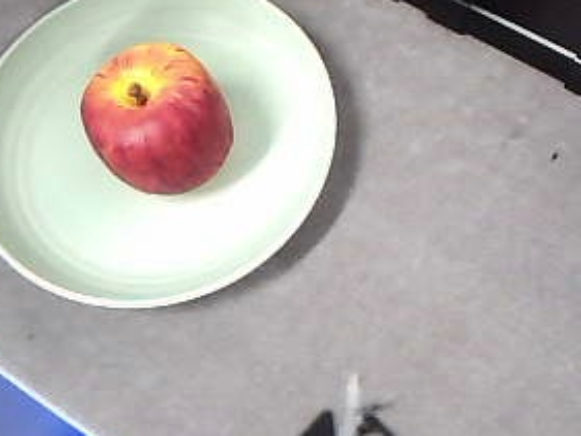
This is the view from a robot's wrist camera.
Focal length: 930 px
| estimated 3D distance, the apple near column 156, row 116 to the plate near column 261, row 156 | 0.077m |
| the apple camera range | 0.447m |
| the apple physical width | 0.067m |
